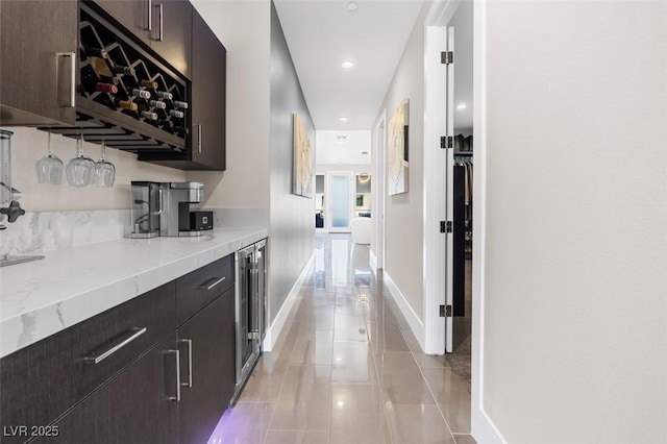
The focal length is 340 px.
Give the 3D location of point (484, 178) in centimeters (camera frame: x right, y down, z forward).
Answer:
(70, -20, 160)

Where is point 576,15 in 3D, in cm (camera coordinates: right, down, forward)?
(70, -59, 98)

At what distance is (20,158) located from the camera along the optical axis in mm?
1294

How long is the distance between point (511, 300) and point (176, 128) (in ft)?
6.33

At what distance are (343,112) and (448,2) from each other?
3940mm

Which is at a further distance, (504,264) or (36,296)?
(504,264)

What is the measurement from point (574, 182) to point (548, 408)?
73 centimetres

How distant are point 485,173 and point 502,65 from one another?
0.46 metres

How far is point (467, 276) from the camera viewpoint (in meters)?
5.46

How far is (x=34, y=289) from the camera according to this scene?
74cm

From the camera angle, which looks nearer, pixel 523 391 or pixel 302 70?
pixel 523 391

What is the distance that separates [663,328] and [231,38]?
294 centimetres

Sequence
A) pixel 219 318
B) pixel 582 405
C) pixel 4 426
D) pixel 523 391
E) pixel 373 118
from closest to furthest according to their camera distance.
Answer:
pixel 4 426 < pixel 582 405 < pixel 523 391 < pixel 219 318 < pixel 373 118

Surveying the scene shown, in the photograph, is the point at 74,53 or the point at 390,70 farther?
the point at 390,70

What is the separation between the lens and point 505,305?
140 cm

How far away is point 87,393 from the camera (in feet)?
2.46

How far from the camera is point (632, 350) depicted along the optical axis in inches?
31.0

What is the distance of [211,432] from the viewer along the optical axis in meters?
1.51

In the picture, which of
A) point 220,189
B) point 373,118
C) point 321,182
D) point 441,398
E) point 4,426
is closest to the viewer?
point 4,426

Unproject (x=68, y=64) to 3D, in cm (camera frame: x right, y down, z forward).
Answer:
(-82, -49, 106)

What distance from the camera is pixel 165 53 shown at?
1.76 m

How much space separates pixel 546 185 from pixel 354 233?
936 cm

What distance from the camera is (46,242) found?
1389 mm
